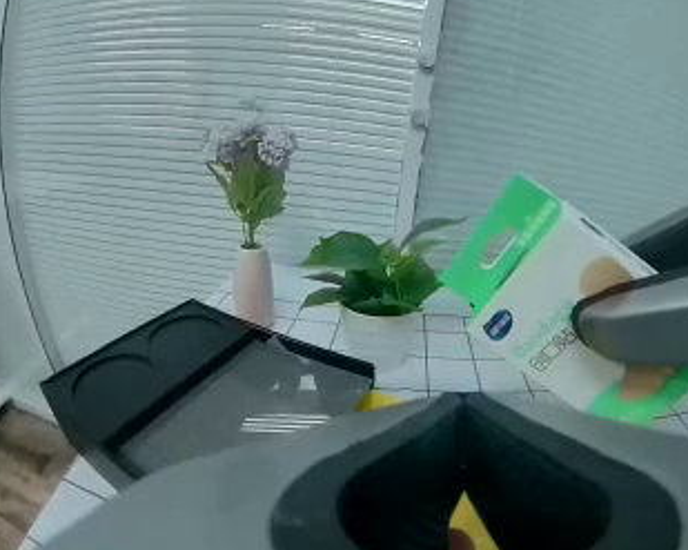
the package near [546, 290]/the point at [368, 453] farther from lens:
the package near [546, 290]
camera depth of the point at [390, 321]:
0.389 m
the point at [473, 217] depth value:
0.656 m
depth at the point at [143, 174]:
0.727 m
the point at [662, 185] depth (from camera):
0.546 m
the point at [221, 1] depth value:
0.559 m
